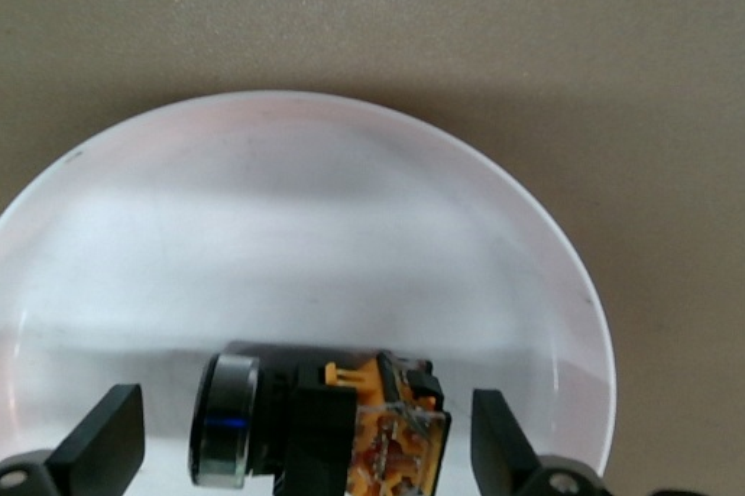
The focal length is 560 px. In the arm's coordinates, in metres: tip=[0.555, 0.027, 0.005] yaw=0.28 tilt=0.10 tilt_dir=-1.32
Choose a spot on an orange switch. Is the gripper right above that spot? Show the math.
Orange switch: pixel (317, 435)
Where the gripper would land: (312, 402)
Offset right in the picture ~ 0.003 m
Offset up in the picture ~ 0.003 m
Picture right, in the arm's axes = (cos(yaw), sin(yaw)) = (cos(0.28), sin(0.28)) = (0.961, 0.276)
Picture up, in the arm's axes = (-sin(yaw), cos(yaw)) = (-0.276, 0.961)
Move = offset right * picture right + offset up * picture up = 0.003 * (0.961, 0.276) + 0.003 * (-0.276, 0.961) = (0.002, 0.004) m
Goal = tip + move = (0.555, 0.027) + (0.002, 0.004) = (0.557, 0.031) m
Length of the move = sqrt(0.002**2 + 0.004**2) = 0.004 m
Lined up (within 0.02 m)? 0.004 < 0.02, so yes
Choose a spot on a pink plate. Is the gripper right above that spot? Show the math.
Pink plate: pixel (290, 226)
Where the gripper would land: (312, 402)
Offset right in the picture ~ -0.005 m
Offset up in the picture ~ 0.052 m
Picture right, in the arm's axes = (cos(yaw), sin(yaw)) = (cos(0.28), sin(0.28)) = (0.961, 0.276)
Picture up, in the arm's axes = (-sin(yaw), cos(yaw)) = (-0.276, 0.961)
Move = offset right * picture right + offset up * picture up = -0.005 * (0.961, 0.276) + 0.052 * (-0.276, 0.961) = (-0.019, 0.049) m
Goal = tip + move = (0.555, 0.027) + (-0.019, 0.049) = (0.536, 0.076) m
Length of the move = sqrt((-0.019)**2 + 0.049**2) = 0.053 m
Lined up (within 0.02 m)? 0.053 >= 0.02, so no
